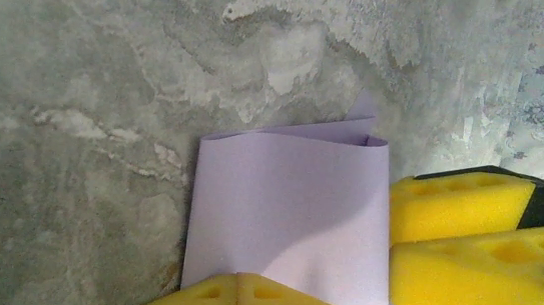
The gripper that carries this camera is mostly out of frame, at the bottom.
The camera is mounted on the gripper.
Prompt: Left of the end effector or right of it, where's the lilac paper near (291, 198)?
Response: right

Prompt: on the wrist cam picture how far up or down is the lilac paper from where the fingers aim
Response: 21 mm up

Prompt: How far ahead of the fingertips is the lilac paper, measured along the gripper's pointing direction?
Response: around 10 mm

